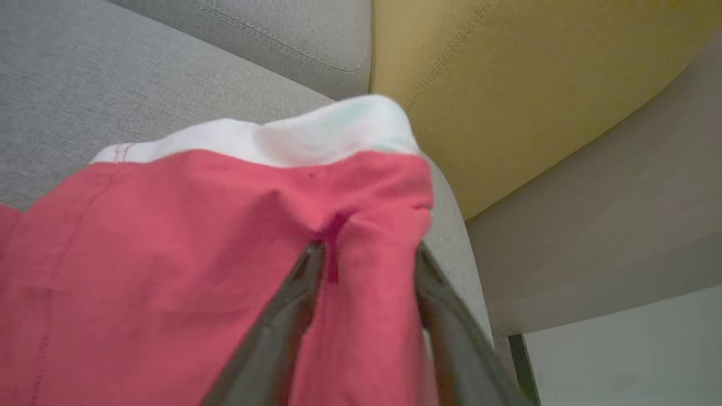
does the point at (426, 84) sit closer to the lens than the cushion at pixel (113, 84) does no
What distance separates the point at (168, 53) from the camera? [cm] 21.6 cm
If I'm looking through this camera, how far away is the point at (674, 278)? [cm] 39.2 cm
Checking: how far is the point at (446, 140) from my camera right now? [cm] 40.5 cm
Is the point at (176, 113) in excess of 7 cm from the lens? yes
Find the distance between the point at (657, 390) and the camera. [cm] 48.7 cm
